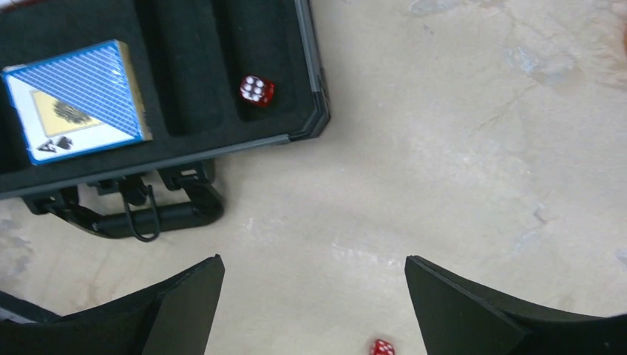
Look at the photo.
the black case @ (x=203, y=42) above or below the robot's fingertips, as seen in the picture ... Above
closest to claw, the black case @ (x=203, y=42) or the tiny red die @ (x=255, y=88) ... The tiny red die
